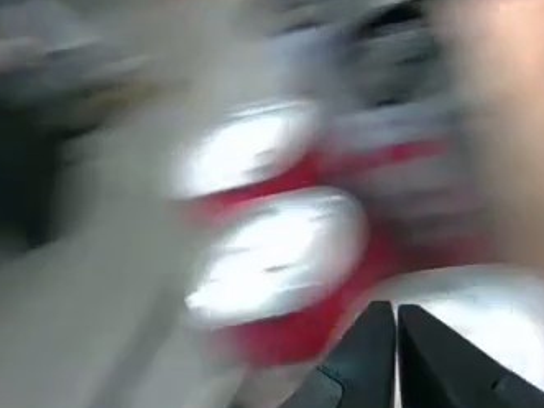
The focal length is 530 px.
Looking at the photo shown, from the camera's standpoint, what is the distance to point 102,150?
270.9 centimetres

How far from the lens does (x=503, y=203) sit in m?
0.29

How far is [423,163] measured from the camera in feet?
0.55

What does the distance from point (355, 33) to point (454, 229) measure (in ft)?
0.26

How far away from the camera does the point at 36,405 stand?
6.089ft

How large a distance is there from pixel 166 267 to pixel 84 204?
2.386 feet

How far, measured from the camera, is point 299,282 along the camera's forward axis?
0.572 feet

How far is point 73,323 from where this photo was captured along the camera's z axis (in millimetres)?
2022

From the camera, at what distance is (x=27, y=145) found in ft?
7.46

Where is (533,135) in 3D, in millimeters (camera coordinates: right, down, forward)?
(163, -43, 314)

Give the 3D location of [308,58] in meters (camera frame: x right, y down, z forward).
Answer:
(0.015, -0.056, 0.211)

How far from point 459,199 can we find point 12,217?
2349mm

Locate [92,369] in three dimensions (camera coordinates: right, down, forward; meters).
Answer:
(-0.586, 0.550, 1.831)

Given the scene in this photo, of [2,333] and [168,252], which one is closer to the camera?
[168,252]

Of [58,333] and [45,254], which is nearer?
[58,333]

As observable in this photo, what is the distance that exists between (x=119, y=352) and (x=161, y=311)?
0.19 m

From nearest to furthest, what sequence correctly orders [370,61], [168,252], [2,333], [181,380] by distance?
[370,61] → [181,380] → [168,252] → [2,333]

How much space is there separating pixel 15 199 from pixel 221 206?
2.20m

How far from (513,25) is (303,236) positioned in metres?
0.31

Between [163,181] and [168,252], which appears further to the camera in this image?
[163,181]

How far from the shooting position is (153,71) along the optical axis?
2.96 meters

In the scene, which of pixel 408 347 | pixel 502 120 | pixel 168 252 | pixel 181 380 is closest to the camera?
pixel 408 347

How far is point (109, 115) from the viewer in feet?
9.38
